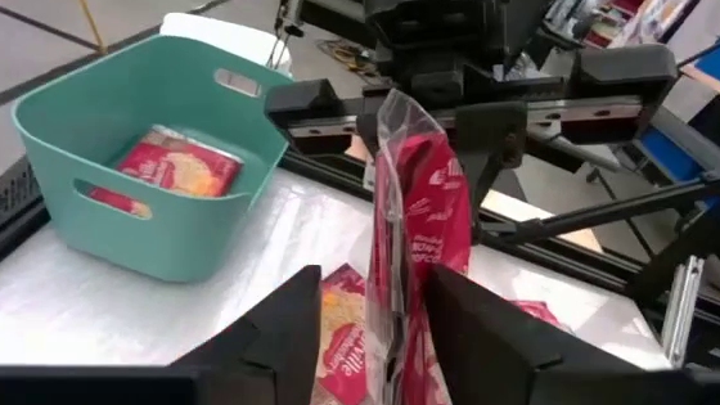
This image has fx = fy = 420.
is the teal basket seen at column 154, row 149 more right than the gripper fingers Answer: No
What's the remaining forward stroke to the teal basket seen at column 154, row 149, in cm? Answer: 34.7
